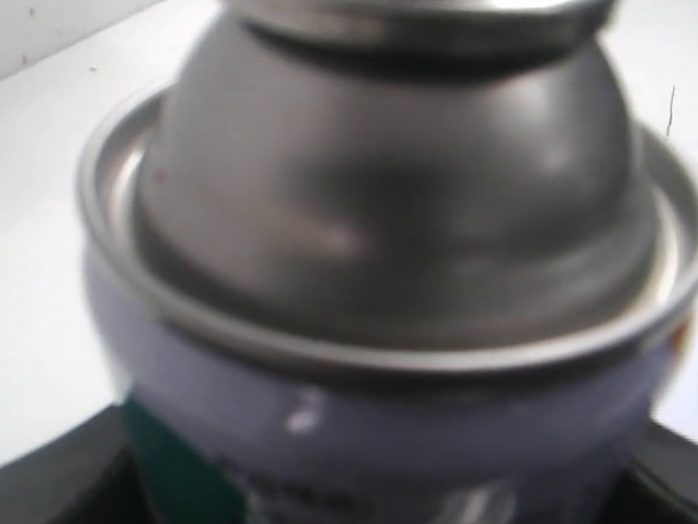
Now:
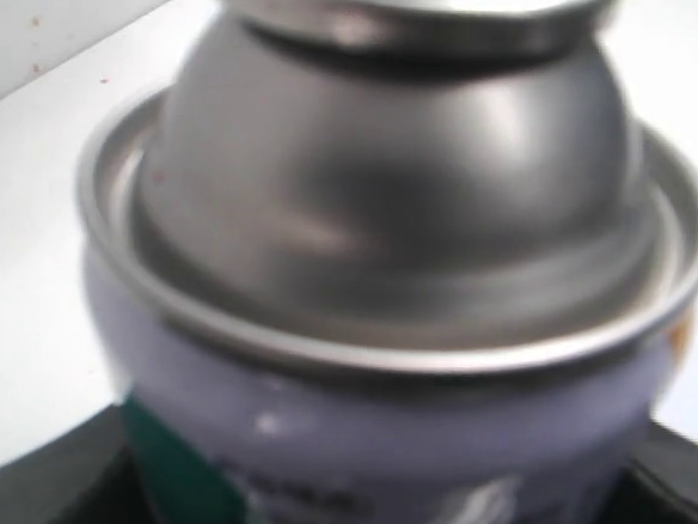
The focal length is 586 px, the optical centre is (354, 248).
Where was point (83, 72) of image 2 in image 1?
[70, 64]
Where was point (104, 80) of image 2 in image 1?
[94, 68]
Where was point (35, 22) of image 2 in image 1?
[32, 12]
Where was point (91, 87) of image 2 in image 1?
[82, 75]
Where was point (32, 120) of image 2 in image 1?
[29, 100]
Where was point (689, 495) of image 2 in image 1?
on the gripper
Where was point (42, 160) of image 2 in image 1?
[48, 130]
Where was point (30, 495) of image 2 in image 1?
on the gripper
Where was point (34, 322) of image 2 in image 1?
[75, 252]
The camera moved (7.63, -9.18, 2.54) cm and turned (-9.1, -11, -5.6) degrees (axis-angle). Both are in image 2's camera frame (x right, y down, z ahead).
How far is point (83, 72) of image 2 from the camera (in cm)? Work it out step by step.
Match in image 1: (70, 64)
Lens distortion: small
With the camera's turn undone = (70, 64) rotated by (9.1, 11, 5.6) degrees = (208, -50)
Shift in x = 208 − 83 = 125 px
Pixels from centre = 208 − 354 = -146 px
Depth = (focal length × move right − pixels from centre × move ahead) / shift = (586 × 7.63 − (-146) × 2.54) / 125 = (4471.18 − (-370.84)) / 125 = 4842.02 / 125 = 38.7 cm
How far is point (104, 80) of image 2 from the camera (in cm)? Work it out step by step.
Match in image 1: (94, 68)
Lens distortion: small
With the camera's turn undone = (94, 68) rotated by (9.1, 11, 5.6) degrees = (230, -45)
Shift in x = 230 − 104 = 126 px
Pixels from centre = 230 − 354 = -124 px
Depth = (focal length × move right − pixels from centre × move ahead) / shift = (586 × 7.63 − (-124) × 2.54) / 126 = (4471.18 − (-314.96)) / 126 = 4786.14 / 126 = 38.0 cm
